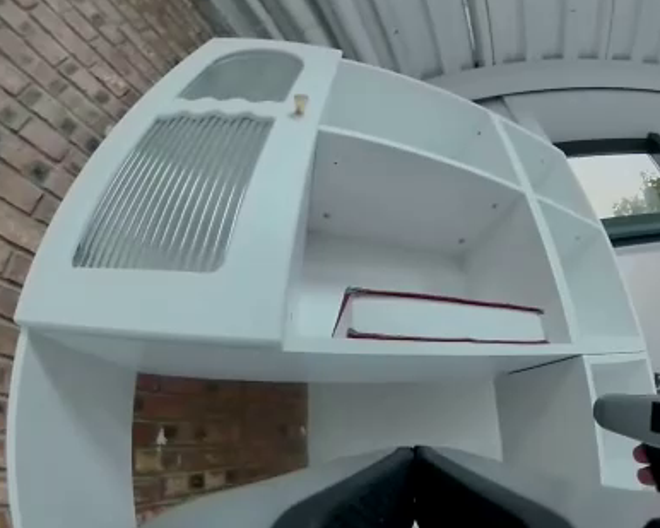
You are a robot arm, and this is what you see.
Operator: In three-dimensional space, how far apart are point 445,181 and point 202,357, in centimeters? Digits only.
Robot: 47
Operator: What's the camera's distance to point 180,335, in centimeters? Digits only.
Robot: 21
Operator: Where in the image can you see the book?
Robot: 441,315
